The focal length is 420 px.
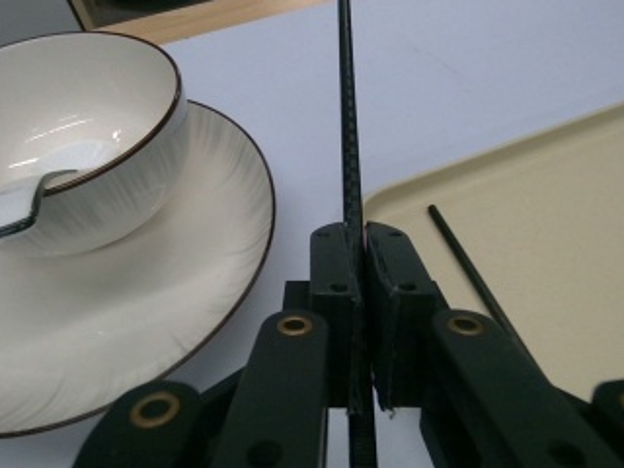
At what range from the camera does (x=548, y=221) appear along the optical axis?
0.702ft

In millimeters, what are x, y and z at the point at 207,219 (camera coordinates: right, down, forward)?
(-53, -7, 215)

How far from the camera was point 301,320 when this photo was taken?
6.7 centimetres

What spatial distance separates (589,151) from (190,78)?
10.19 inches

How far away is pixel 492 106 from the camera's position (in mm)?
271

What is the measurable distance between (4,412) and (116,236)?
7.4 centimetres

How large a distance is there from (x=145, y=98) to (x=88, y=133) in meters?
0.037

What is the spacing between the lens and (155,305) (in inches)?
7.44

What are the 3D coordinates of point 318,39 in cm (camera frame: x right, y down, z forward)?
(0.5, -14.9, 32.2)

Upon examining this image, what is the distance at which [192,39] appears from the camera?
0.325 m

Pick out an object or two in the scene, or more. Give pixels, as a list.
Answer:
- thin black chopstick (348, 127)

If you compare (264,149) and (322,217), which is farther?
(264,149)

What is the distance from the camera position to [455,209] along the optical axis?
0.721 ft

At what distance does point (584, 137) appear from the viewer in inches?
9.70

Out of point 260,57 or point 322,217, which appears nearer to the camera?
point 322,217

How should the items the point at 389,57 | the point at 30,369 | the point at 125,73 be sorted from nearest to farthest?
the point at 30,369 → the point at 125,73 → the point at 389,57

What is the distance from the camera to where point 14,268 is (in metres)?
0.202
